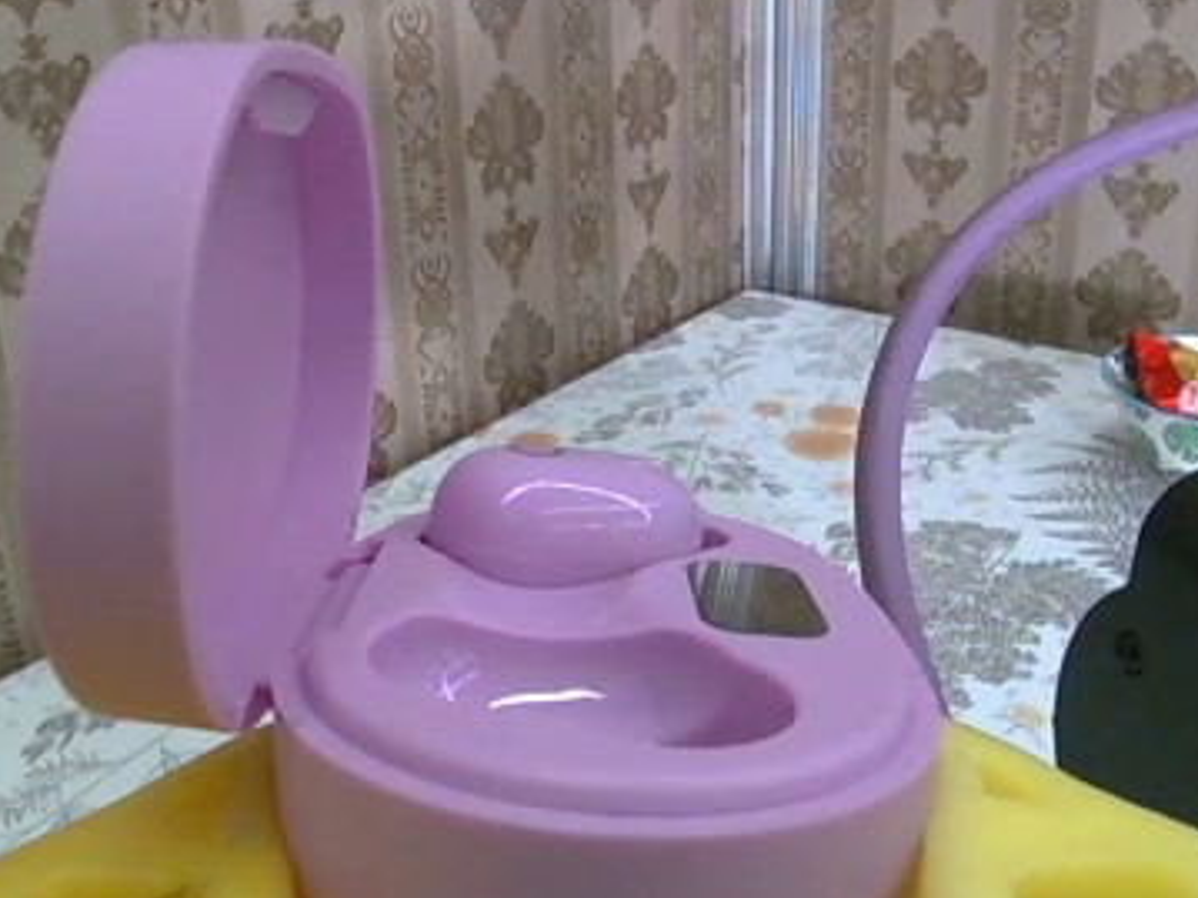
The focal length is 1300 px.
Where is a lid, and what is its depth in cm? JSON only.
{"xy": [148, 385], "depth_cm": 5.8}
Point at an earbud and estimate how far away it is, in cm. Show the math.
Pixel: (532, 512)
Edges: (428, 515), (699, 515)
Span in pixels = 699 − 428 = 271 px
Actual span ≈ 2.0 cm
Distance = focal length × actual span / span in pixels = 1300 × 2.0 / 271 = 9.6 cm
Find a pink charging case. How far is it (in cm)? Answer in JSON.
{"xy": [605, 742], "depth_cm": 6.4}
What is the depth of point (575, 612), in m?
0.085
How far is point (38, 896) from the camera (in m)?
0.066
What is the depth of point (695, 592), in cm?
8.8
